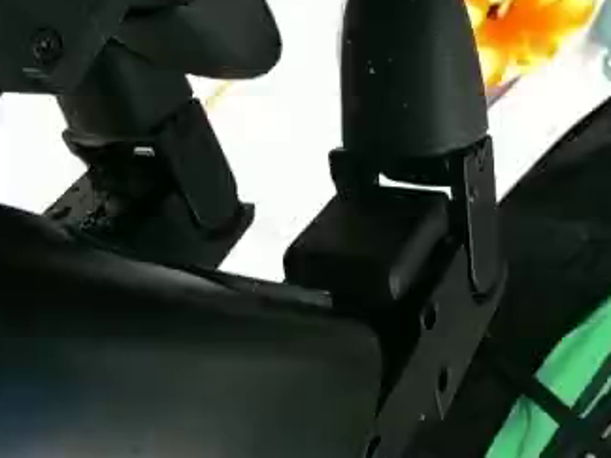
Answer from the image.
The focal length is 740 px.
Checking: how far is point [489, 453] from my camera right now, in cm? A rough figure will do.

84 centimeters.

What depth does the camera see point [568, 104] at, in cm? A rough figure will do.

63 centimeters.

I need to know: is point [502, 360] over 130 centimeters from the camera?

No.

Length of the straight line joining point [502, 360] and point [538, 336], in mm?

58 millimeters.

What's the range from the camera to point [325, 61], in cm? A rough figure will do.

36 centimeters.

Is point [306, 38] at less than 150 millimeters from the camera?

No.

